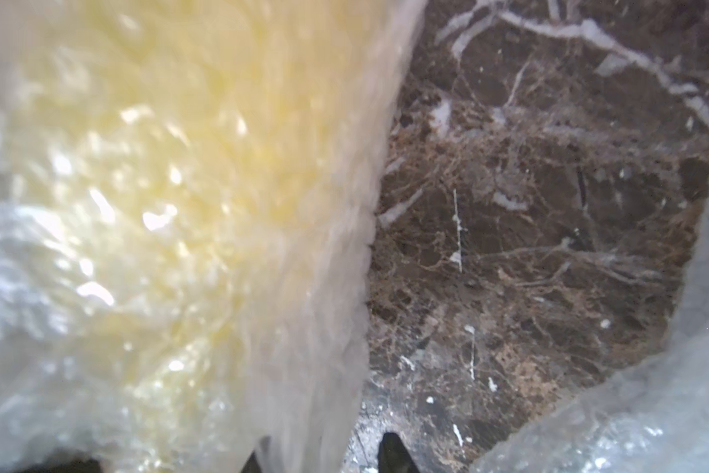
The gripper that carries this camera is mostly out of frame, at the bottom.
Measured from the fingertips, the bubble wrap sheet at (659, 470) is 162mm away.
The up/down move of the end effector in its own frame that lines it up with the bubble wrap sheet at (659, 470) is 57mm down.
